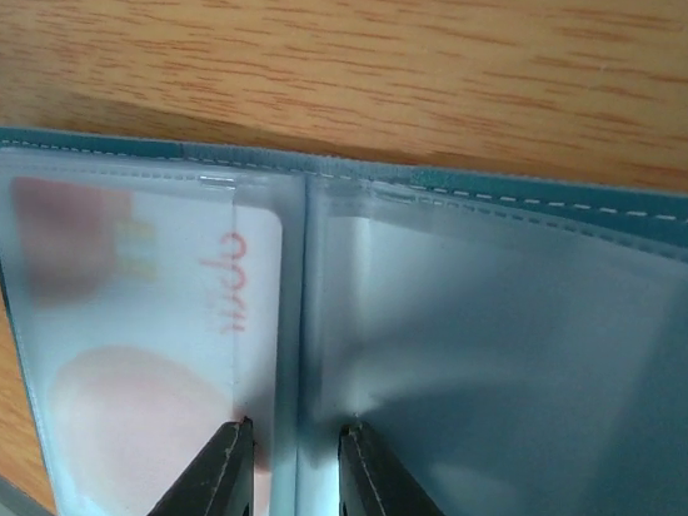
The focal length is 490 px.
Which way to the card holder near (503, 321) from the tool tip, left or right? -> Right.
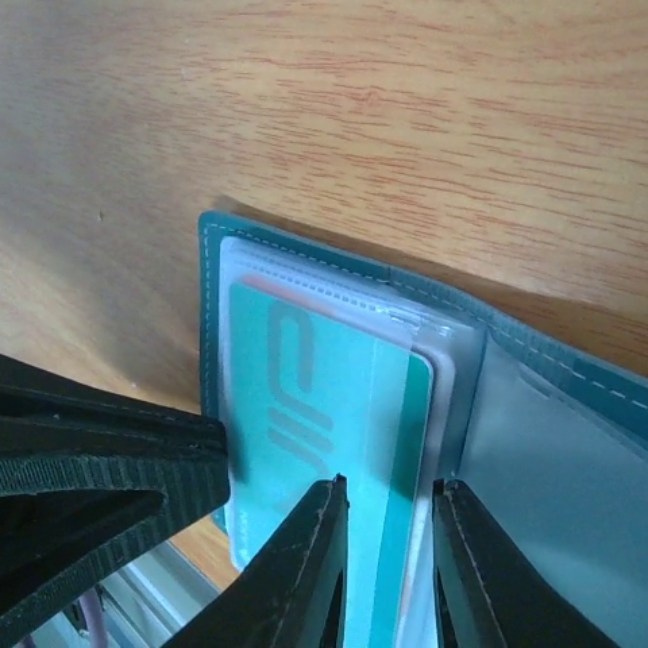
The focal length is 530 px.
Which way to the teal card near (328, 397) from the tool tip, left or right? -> Left.
